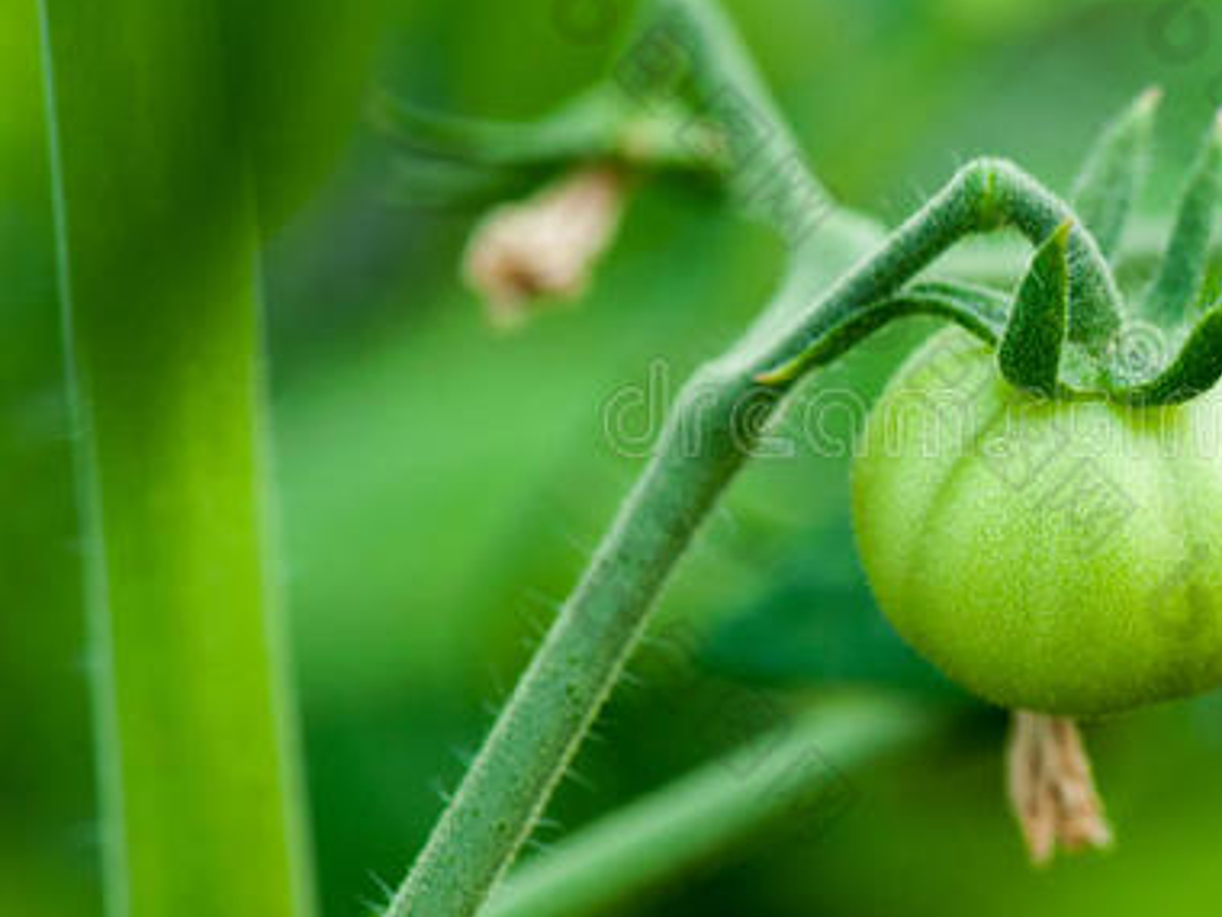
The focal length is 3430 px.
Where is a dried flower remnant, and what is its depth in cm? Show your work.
Position in the image: (545, 242)
Edge pixels: (480, 294), (625, 178)
Size in pixels = sqrt((625 - 480)^2 + (294 - 178)^2) = 186 px
Actual size: about 1.0 cm
Depth = focal length * actual size / size in pixels = 3430 * 1.0 / 186 = 18.4 cm
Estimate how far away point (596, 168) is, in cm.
19.2
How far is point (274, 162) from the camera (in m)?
0.177
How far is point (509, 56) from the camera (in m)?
0.260
